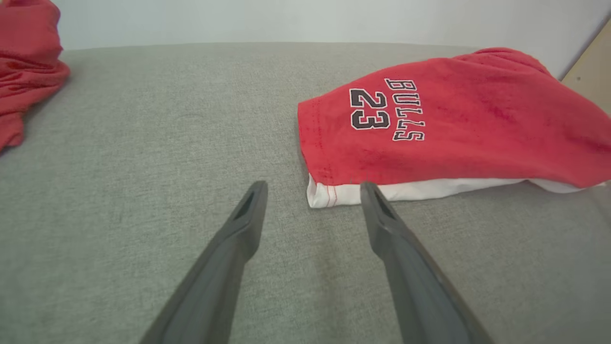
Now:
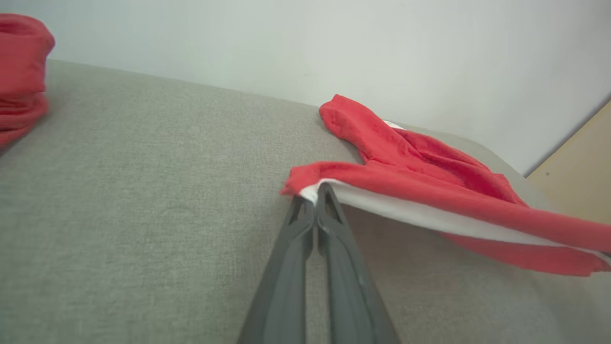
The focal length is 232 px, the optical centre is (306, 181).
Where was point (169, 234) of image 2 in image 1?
[185, 132]
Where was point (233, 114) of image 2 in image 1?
[225, 53]
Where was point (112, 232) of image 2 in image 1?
[140, 135]
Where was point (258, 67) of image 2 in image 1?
[245, 20]
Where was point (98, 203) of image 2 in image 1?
[124, 120]
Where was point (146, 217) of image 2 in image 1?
[164, 123]
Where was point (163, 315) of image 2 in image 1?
[189, 179]
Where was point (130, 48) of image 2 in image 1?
[125, 29]
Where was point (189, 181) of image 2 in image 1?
[194, 98]
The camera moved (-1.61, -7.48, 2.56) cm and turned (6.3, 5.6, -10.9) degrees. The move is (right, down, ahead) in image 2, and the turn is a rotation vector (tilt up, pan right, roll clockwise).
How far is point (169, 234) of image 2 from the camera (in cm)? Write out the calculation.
Same point in image 1: (185, 132)
Lens distortion: small
Without the rotation = (185, 132) rotated by (-6.3, -5.6, 10.9) degrees = (168, 131)
Disparity in y = 131 - 234 = -103 px
Pixels from centre = 131 - 181 = -50 px
Depth = (focal length × move down - pixels from centre × move ahead) / disparity = (232 × (-7.48) - (-50) × 2.56) / (-103) = (-1735.36 - (-128)) / (-103) = -1607.36 / (-103) = 15.6 cm
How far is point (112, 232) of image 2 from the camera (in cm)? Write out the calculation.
Same point in image 1: (140, 135)
Lens distortion: small
Without the rotation = (140, 135) rotated by (-6.3, -5.6, 10.9) degrees = (118, 124)
Disparity in y = 124 - 232 = -108 px
Pixels from centre = 124 - 181 = -57 px
Depth = (focal length × move down - pixels from centre × move ahead) / disparity = (232 × (-7.48) - (-57) × 2.56) / (-108) = (-1735.36 - (-145.92)) / (-108) = -1589.44 / (-108) = 14.7 cm
